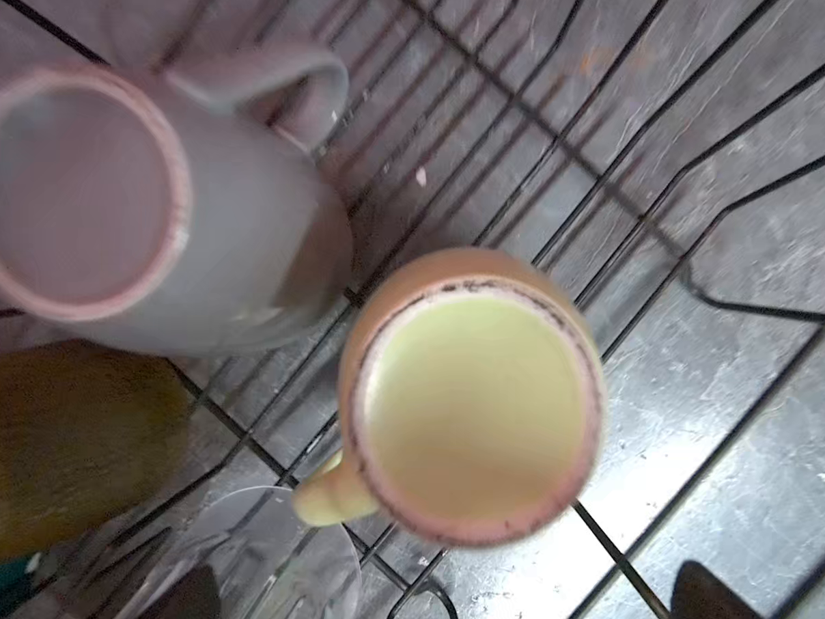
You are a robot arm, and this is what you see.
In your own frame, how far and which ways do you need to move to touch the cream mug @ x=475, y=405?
7 mm right, then 28 mm up, then 22 mm forward.

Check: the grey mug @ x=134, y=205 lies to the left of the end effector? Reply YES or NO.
YES.

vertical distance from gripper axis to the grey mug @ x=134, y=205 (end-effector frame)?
64 mm up.

